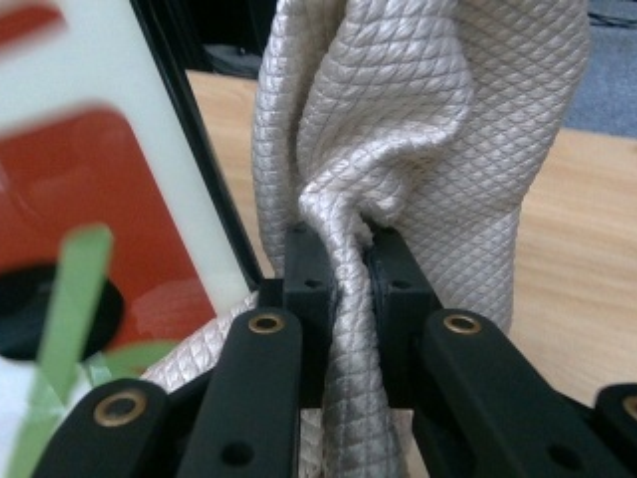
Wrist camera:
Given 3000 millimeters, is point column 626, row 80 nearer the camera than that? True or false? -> True.
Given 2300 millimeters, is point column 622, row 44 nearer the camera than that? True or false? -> True.
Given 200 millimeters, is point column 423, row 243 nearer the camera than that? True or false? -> True.
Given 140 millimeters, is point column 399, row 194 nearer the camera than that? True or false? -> True.
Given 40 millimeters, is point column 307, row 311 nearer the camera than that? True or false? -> False.
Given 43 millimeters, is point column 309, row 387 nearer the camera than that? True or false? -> False.
